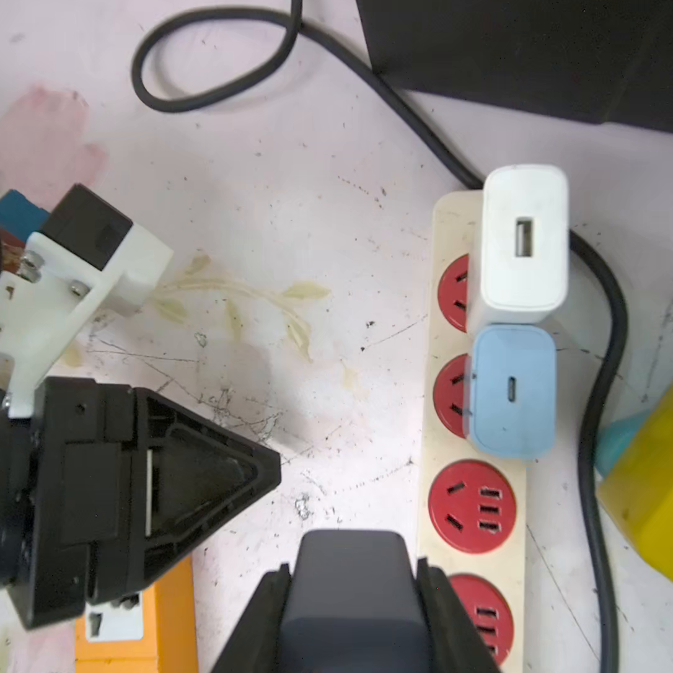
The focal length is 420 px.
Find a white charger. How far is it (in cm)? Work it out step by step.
Location: (520, 248)
Opposite edges: (516, 323), (521, 165)
Span in pixels = √((521 - 516)² + (323 - 165)²) = 158 px
Real span ≈ 4.9 cm
Depth = focal length × real span / span in pixels = 420 × 4.9 / 158 = 13.0 cm
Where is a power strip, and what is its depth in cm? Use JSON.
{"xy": [470, 486], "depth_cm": 18.2}
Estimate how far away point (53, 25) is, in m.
0.319
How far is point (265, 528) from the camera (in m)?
0.230
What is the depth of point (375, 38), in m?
0.215
